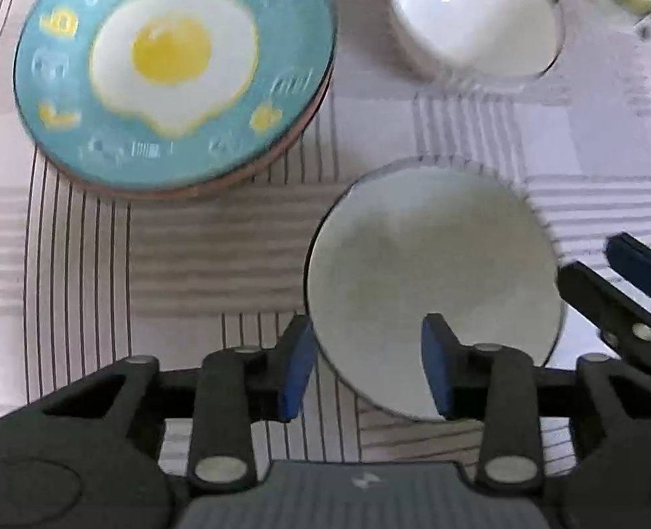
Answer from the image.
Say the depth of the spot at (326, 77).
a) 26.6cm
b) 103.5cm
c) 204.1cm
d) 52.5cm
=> a)
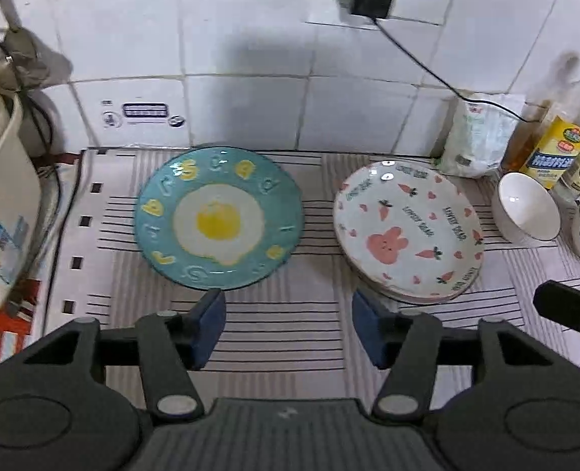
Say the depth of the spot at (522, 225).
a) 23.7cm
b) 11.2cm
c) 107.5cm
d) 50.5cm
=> d)
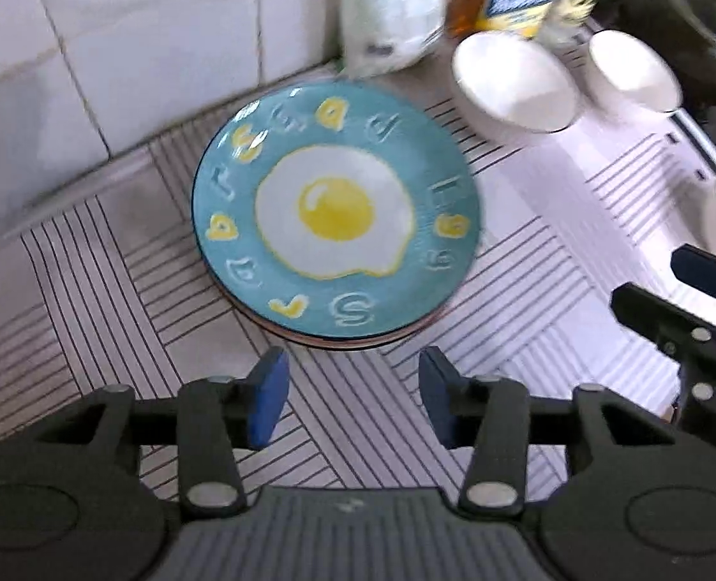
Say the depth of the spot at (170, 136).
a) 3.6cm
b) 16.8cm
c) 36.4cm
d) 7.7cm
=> c)
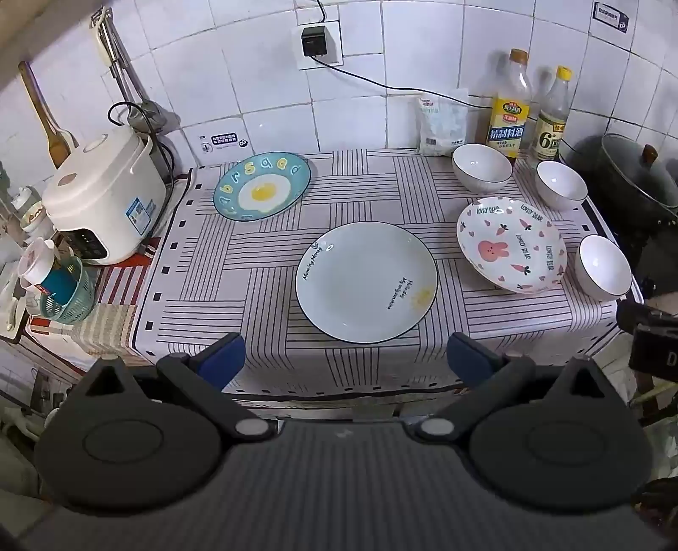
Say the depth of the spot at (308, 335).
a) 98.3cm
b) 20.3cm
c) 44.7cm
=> c)
